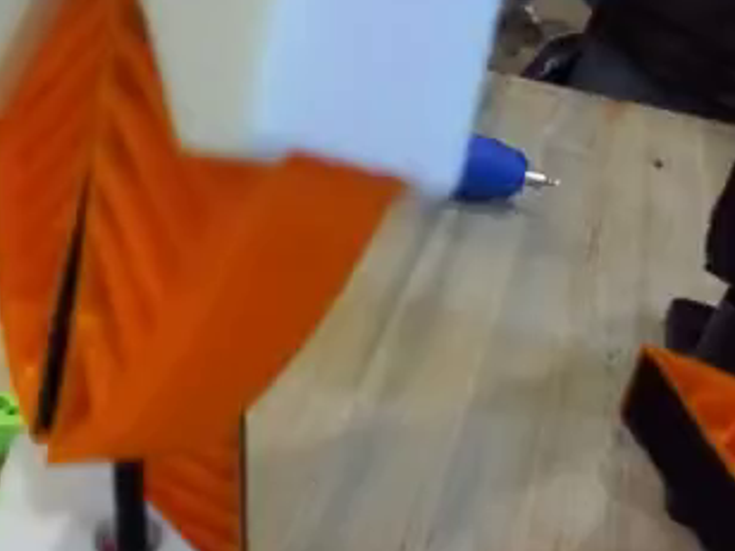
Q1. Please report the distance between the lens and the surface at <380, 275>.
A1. Around 56.3 cm

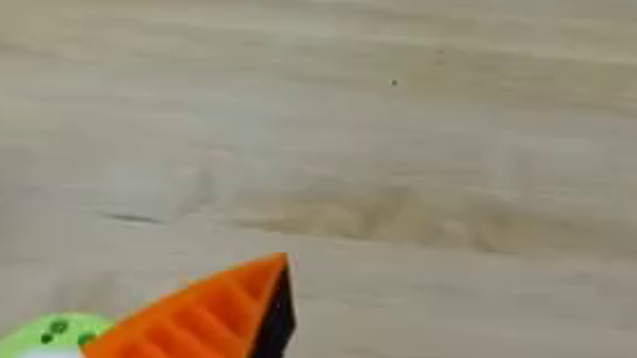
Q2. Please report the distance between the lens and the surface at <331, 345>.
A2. Around 48.4 cm

